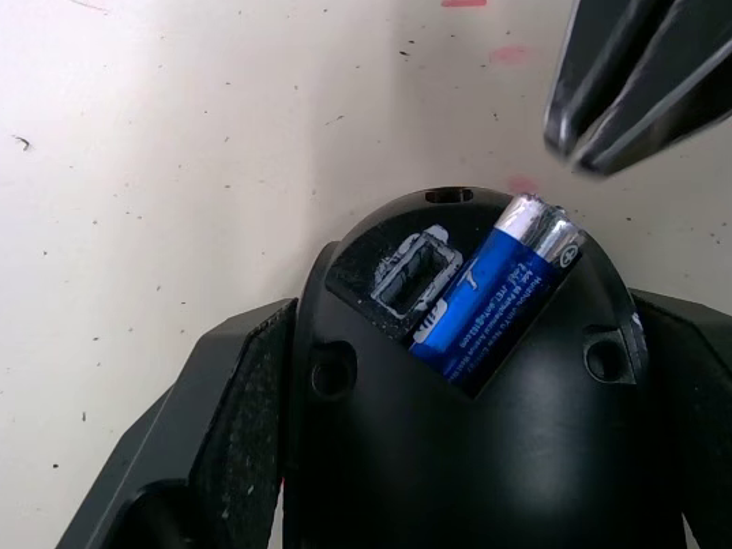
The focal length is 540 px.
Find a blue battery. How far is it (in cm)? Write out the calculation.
Position in the image: (496, 300)
Endpoints: (440, 371), (559, 208)
Span in the image = √((559 - 440)² + (371 - 208)²) = 202 px
Actual span ≈ 3.1 cm
Depth = focal length · actual span / span in the image = 540 · 3.1 / 202 = 8.3 cm
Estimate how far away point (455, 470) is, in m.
0.07
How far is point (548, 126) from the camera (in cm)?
6.7
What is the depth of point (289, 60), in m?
0.13
